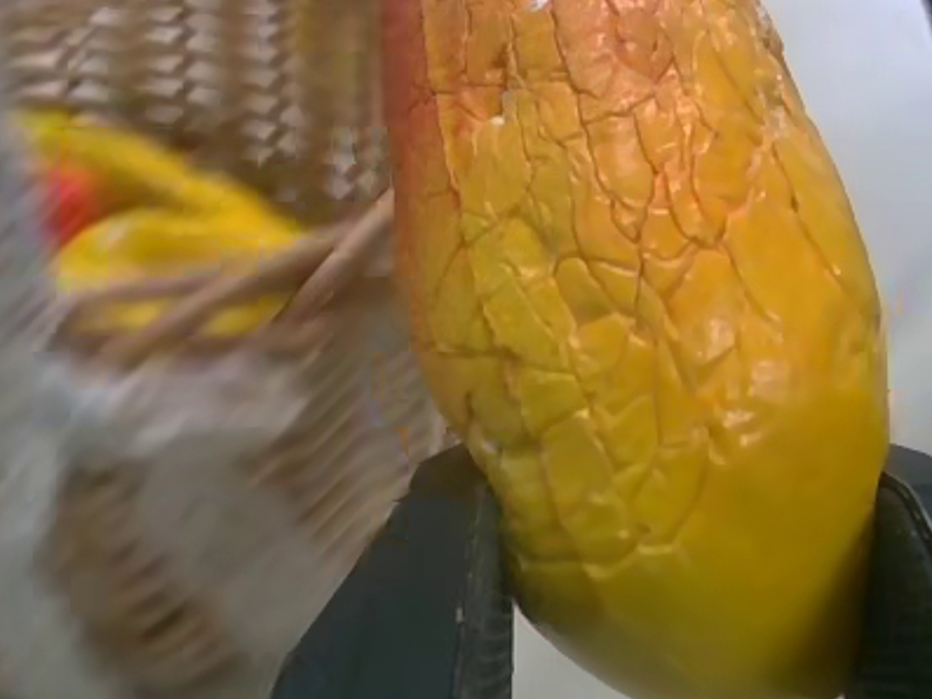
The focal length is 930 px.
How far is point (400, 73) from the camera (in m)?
0.086
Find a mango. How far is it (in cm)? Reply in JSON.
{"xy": [635, 273], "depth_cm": 7.3}
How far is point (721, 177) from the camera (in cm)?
7.6
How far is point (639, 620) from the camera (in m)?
0.074
